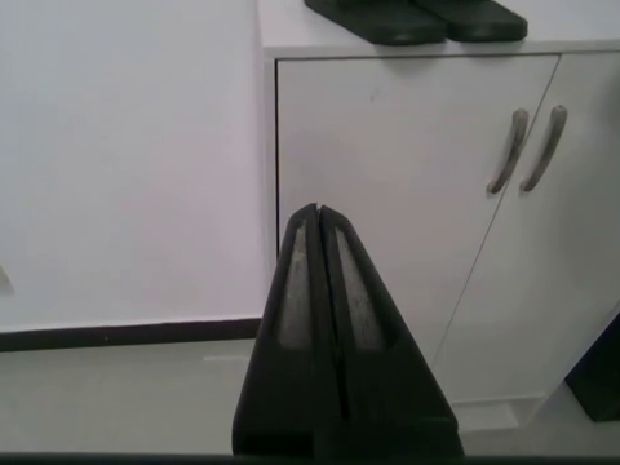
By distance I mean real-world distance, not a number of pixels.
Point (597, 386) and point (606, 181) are 606 millimeters apart.
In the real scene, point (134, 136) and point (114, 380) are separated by 549 millimeters, point to point.
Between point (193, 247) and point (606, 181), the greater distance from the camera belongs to point (193, 247).
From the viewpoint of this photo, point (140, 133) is 648 millimeters away.
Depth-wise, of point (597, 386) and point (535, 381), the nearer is point (535, 381).
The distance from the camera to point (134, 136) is 650 millimeters.
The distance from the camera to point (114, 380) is 882 millimeters.
